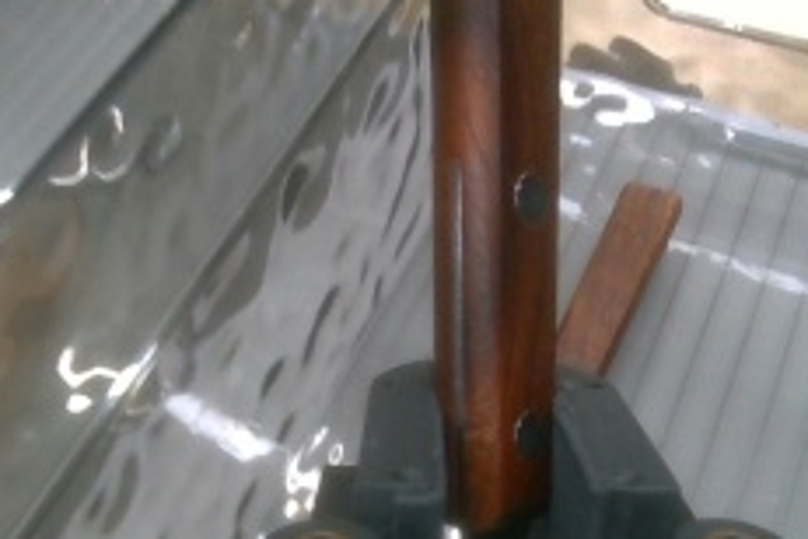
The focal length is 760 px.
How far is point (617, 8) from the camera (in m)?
0.21
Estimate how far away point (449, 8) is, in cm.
8.1
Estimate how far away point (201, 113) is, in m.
0.17
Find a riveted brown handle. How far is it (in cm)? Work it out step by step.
Location: (491, 183)
Edge pixels: (435, 245), (554, 245)
Span in pixels = 554 − 435 = 119 px
Real span ≈ 1.3 cm
Depth = focal length × real span ÷ span in pixels = 760 × 1.3 ÷ 119 = 8.3 cm
